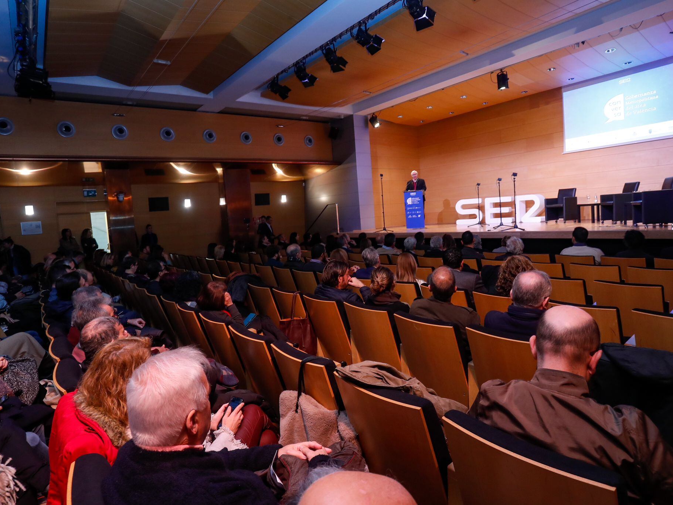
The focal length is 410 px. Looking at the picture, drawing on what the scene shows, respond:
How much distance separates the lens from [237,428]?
1907mm

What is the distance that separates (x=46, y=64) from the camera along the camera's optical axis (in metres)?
6.79

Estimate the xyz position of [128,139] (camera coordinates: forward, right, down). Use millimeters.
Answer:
(9470, -4876, -2634)

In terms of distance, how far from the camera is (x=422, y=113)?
12.9 metres

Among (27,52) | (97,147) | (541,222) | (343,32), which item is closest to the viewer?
(27,52)

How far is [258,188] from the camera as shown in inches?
548

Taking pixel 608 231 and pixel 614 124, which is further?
pixel 614 124

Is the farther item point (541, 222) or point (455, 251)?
point (541, 222)

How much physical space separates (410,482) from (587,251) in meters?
4.67

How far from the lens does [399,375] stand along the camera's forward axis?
174cm

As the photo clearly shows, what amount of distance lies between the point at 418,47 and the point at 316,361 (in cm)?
748

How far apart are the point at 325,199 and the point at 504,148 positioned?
230 inches

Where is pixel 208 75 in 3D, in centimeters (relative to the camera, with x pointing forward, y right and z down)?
(828, -262, -361)

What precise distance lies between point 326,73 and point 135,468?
8913 mm

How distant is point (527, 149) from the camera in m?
12.2

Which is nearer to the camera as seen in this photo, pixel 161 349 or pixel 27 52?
pixel 161 349

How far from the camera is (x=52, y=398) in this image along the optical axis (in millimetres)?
2337

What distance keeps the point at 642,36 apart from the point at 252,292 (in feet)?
29.6

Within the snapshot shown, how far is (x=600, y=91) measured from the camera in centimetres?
1053

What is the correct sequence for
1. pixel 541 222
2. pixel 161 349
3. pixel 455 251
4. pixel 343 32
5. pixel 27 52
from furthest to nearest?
pixel 541 222 > pixel 343 32 > pixel 27 52 > pixel 455 251 > pixel 161 349

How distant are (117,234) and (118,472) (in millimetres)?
11428

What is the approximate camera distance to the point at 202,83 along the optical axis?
8.73 metres

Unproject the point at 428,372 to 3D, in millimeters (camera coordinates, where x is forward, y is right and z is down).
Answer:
(2565, 573, 747)
